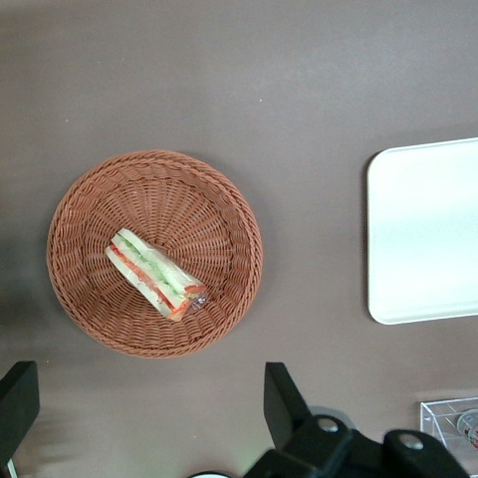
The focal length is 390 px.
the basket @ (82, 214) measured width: 292 mm.
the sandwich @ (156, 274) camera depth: 489 mm.
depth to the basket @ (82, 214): 540 mm.
